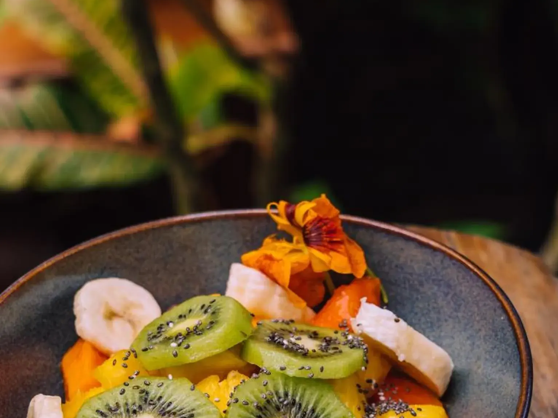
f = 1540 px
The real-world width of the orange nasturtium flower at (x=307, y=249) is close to 3.7 cm.
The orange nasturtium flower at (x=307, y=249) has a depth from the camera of 50.1 cm.
